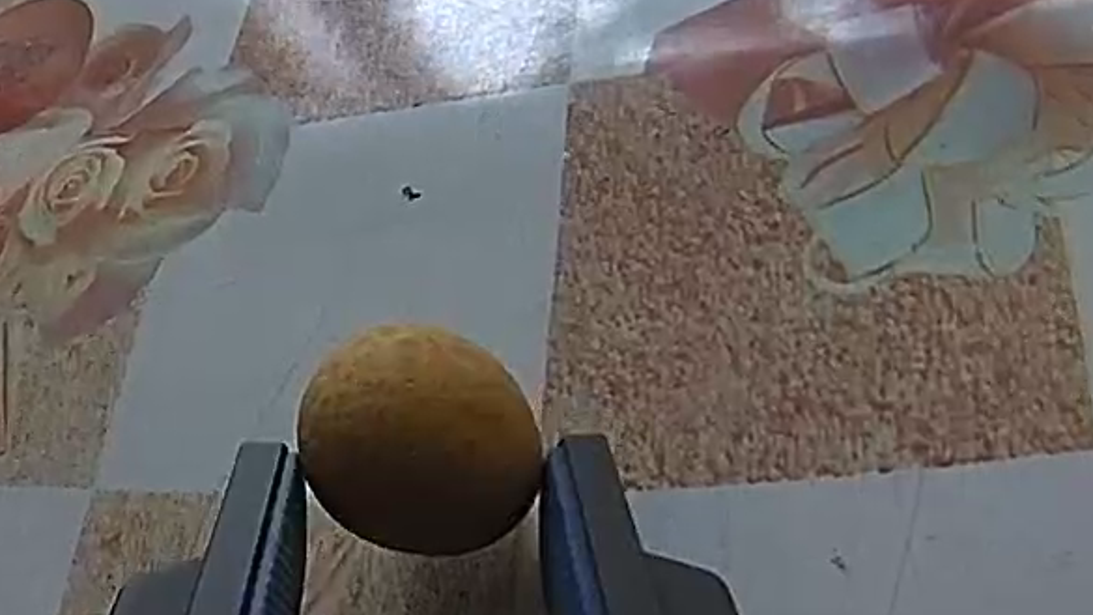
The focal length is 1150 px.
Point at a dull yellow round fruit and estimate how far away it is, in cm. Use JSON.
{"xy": [419, 436], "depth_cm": 11.4}
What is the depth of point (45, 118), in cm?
22.3
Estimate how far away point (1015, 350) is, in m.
0.12
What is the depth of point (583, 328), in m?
0.15
